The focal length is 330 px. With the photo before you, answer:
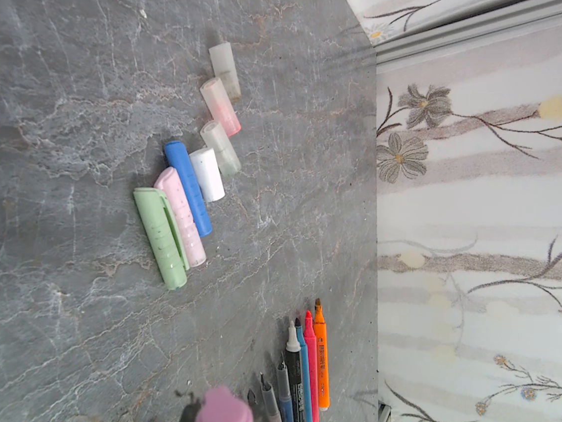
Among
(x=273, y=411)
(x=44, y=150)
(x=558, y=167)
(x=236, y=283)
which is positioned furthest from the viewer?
(x=558, y=167)

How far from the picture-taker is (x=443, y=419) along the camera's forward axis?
29.12 inches

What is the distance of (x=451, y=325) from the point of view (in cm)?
73.6

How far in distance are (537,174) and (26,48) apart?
0.782 m

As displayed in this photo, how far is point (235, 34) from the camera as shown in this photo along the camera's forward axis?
0.867 feet

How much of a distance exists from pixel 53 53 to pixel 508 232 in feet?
2.516

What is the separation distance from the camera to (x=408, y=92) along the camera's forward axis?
0.773 meters

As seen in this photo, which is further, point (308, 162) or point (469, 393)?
point (469, 393)

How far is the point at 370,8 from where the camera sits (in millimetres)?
649

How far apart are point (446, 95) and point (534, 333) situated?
445 mm

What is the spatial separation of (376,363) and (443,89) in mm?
525

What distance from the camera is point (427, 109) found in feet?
2.486

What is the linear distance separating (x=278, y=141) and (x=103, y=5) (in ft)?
0.625

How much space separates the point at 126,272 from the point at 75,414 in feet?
0.214

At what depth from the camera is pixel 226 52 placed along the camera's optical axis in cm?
23.1

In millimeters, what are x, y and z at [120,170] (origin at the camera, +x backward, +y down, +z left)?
(-163, -20, 84)

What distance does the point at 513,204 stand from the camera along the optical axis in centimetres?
69.6

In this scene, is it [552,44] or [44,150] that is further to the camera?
[552,44]

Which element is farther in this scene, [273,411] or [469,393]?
[469,393]

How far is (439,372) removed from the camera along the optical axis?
2.439 ft

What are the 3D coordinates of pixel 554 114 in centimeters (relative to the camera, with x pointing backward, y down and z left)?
(-67.5, -15.2, -45.8)

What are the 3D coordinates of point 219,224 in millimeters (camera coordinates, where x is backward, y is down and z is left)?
(-239, 9, 46)

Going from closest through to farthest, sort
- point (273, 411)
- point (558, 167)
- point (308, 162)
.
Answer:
point (273, 411) < point (308, 162) < point (558, 167)
